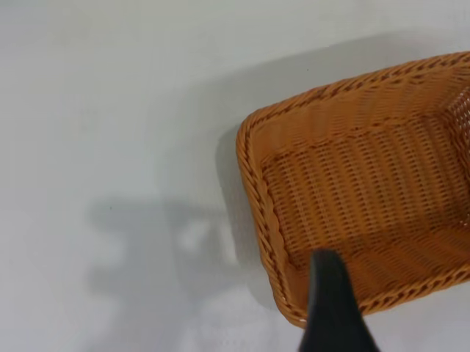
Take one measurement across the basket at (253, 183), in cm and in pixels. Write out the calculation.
Real size ≈ 20.7 cm
Edges: (346, 79), (401, 303)
Size in pixels = √((401 - 346)² + (303 - 79)²) = 231 px
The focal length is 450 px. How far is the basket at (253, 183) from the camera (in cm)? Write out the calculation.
Depth = focal length × real size / size in pixels = 450 × 20.7 / 231 = 40.3 cm
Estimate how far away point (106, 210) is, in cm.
46.4
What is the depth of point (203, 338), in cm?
46.1
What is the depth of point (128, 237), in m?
0.464
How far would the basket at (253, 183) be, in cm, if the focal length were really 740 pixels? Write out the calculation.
Depth = focal length × real size / size in pixels = 740 × 20.7 / 231 = 66.3 cm
